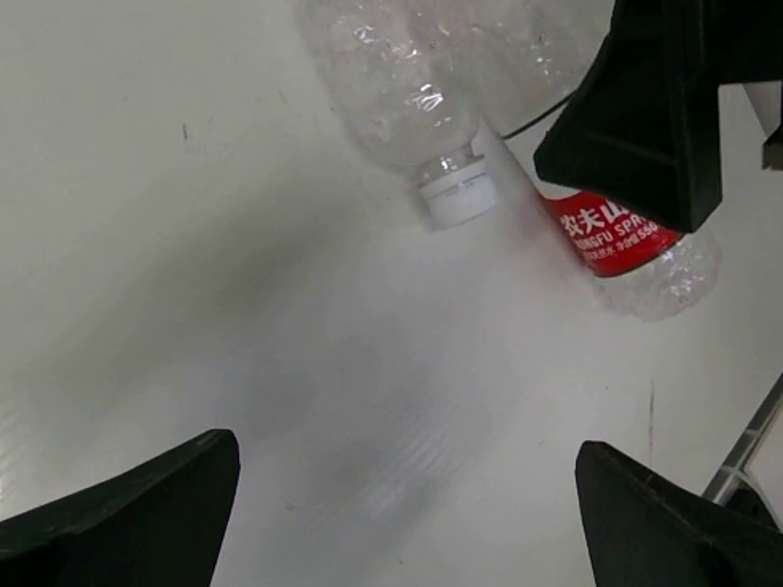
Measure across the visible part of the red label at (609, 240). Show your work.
True size ≈ 6.1 cm
Endpoints: (546, 210), (651, 261)
Apparent size = √((651 − 546)² + (261 − 210)²) = 117 px
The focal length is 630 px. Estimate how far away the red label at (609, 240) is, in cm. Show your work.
Depth = focal length × true size / apparent size = 630 × 6.1 / 117 = 32.8 cm
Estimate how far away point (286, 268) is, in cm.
27.1
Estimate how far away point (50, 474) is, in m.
0.225
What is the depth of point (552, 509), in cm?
34.2
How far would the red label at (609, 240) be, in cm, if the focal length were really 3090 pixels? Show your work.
Depth = focal length × true size / apparent size = 3090 × 6.1 / 117 = 161.1 cm
